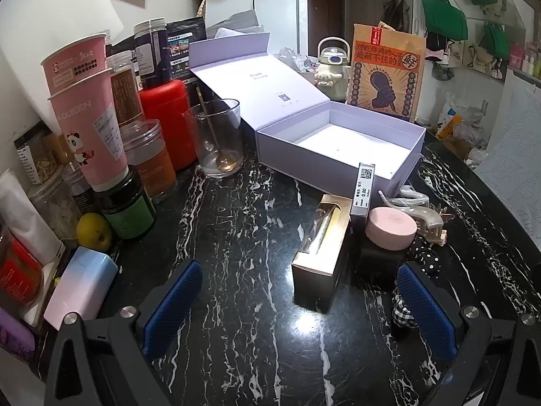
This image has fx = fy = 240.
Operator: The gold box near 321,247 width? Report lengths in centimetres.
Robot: 3.7
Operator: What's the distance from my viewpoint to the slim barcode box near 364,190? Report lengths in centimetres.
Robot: 19.6
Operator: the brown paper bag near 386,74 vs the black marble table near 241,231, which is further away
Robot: brown paper bag
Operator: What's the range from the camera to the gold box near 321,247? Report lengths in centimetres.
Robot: 20.4
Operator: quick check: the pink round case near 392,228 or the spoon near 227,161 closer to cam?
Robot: pink round case
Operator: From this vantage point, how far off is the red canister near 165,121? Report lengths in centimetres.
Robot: 32.1
